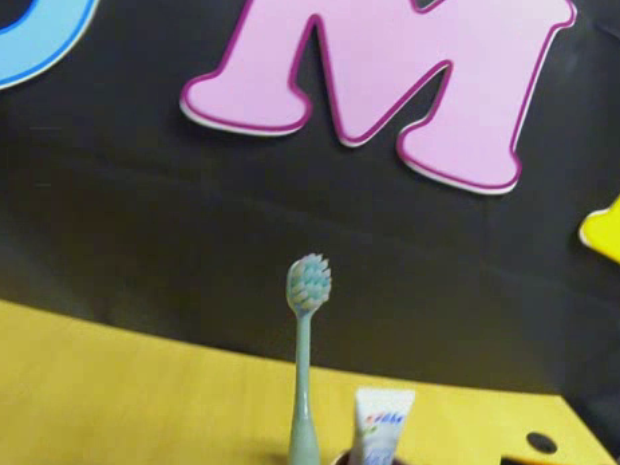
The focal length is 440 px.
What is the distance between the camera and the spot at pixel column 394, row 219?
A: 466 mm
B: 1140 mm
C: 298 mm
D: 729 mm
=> A
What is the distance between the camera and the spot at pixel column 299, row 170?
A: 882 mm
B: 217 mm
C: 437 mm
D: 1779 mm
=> C
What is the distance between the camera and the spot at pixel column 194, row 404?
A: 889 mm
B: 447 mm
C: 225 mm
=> B
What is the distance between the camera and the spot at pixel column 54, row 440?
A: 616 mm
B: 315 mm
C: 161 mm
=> B
